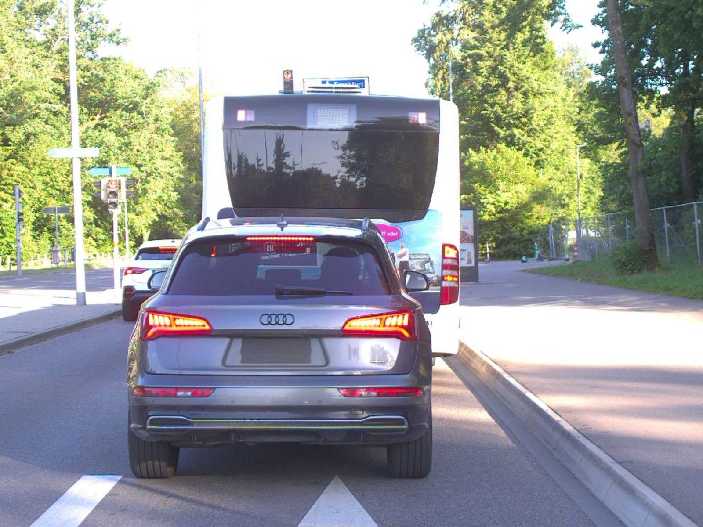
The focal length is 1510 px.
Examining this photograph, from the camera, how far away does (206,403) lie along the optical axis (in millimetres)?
8570

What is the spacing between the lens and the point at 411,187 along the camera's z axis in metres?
14.5

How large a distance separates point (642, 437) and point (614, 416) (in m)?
1.10

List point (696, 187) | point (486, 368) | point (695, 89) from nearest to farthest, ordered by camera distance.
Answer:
point (486, 368)
point (695, 89)
point (696, 187)

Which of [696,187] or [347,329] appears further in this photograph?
[696,187]

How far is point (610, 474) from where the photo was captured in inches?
354

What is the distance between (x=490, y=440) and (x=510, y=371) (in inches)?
158

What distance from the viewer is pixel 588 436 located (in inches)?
404

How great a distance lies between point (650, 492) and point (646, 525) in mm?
389

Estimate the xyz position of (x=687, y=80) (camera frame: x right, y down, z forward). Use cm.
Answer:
(1113, -602, 4982)

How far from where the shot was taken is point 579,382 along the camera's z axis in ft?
45.1

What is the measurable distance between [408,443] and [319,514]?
745mm

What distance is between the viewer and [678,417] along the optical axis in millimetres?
11002

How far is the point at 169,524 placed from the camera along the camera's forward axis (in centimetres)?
803

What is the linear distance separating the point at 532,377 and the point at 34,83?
61.7 m

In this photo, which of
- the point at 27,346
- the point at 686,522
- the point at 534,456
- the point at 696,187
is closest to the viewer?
the point at 686,522

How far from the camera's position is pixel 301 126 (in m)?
14.5

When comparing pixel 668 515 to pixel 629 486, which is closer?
pixel 668 515

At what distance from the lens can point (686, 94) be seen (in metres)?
48.1

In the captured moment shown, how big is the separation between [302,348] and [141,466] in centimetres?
138

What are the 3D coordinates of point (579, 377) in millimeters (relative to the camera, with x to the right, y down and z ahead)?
(2154, 1071, 14212)

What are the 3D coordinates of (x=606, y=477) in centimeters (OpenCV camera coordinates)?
(153, 128, 905)

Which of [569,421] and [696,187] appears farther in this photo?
[696,187]
